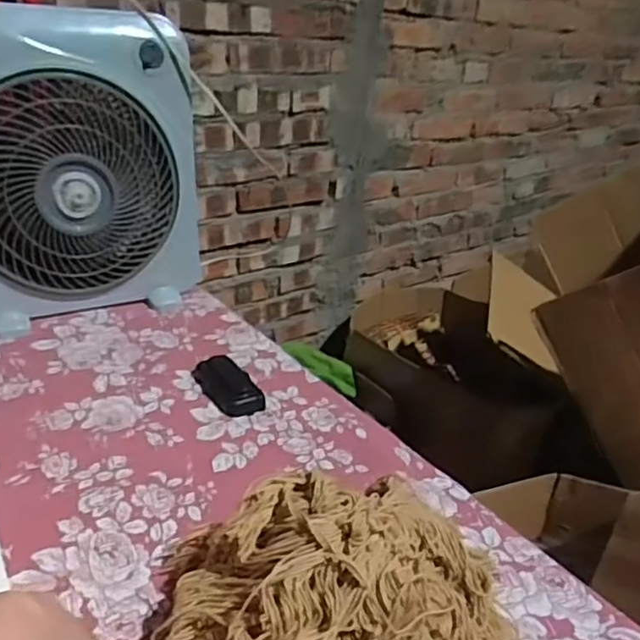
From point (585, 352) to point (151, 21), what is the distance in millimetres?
746

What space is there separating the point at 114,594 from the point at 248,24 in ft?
3.255

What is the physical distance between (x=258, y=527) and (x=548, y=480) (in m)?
0.734

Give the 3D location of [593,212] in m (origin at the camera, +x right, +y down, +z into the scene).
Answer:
(0.556, -0.211, 1.287)

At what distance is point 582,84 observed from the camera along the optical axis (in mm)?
1981

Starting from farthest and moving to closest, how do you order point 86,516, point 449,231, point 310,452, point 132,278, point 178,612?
point 449,231 > point 132,278 > point 310,452 > point 86,516 > point 178,612

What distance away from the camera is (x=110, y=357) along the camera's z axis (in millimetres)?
811

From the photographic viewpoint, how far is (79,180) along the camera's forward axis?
0.813 m

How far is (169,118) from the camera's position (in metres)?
0.864

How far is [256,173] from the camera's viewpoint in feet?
4.245

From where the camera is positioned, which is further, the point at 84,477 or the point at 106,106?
the point at 106,106

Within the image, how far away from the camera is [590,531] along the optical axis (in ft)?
3.278

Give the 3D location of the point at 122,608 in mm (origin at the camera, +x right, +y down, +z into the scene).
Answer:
(-156, 229, 487)

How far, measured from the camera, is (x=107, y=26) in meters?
0.808

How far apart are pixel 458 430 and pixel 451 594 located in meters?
0.834

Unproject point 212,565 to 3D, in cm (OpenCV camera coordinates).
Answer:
(-8.0, 18.7, 46.5)

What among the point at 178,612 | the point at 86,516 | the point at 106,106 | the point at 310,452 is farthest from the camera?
the point at 106,106

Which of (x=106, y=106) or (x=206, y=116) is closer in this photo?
(x=106, y=106)

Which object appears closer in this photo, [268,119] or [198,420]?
[198,420]

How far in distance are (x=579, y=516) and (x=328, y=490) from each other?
0.724 metres

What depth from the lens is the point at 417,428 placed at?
1296mm

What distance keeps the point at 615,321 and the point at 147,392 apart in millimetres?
662

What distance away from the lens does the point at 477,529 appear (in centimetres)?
58.7
